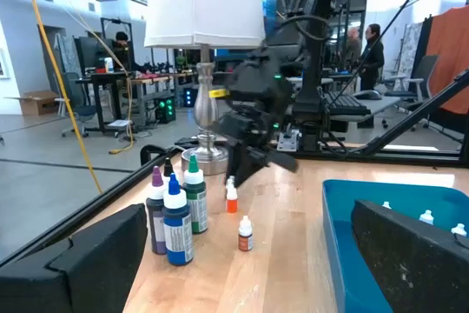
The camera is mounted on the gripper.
(1) If the robot turns its camera a little to the left, does the teal tray at <412, 199> move toward the middle of the view?
Solution: No.
(2) Going from the top of the image toward the bottom, which do you get to later: the small bottle at <245, 229> or the lamp?
Solution: The small bottle.
(3) Sliding the camera sideways to centre the teal tray at <412, 199>, which way should it move, right or left?
Solution: Right.
